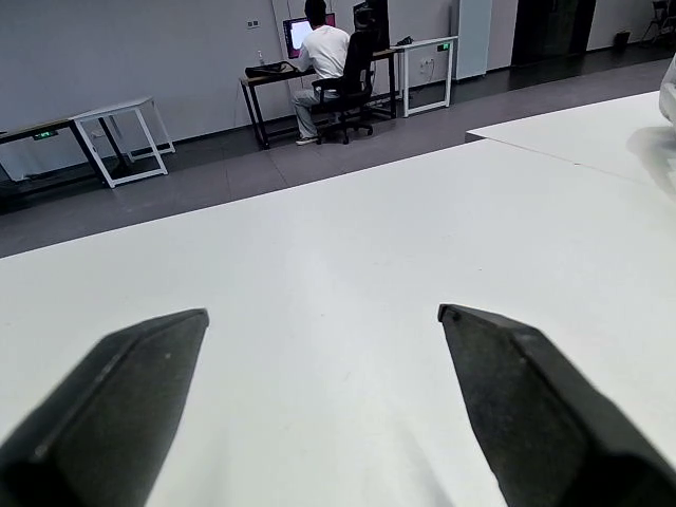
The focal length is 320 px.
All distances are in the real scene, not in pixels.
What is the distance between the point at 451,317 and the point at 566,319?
0.386 ft

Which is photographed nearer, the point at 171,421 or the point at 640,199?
the point at 171,421

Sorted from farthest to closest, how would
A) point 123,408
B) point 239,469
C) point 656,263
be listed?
point 656,263
point 239,469
point 123,408

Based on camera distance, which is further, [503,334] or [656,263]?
[656,263]

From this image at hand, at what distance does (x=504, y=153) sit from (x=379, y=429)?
35.6cm

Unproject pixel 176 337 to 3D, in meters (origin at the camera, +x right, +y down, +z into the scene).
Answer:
(-0.040, 0.015, 0.082)

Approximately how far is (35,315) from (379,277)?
0.278m

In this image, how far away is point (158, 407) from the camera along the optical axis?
0.073 metres

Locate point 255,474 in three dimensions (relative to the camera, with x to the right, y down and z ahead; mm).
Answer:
(-34, 83, 135)

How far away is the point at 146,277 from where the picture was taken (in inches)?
10.82

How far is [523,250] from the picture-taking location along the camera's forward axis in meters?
0.223

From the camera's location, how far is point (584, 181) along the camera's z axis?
0.958 ft

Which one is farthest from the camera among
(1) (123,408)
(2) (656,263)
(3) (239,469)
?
(2) (656,263)

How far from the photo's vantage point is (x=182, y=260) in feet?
0.942

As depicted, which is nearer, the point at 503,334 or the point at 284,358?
the point at 503,334

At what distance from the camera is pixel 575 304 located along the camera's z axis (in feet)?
0.587

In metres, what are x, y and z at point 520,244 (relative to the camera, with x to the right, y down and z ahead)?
(0.132, -0.023, 0.229)

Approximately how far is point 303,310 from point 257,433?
0.081 meters

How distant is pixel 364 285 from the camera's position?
0.718 feet

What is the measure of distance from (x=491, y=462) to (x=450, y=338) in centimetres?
3.4

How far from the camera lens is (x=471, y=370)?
0.274 ft

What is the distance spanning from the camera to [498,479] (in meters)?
0.070

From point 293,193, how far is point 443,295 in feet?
0.744
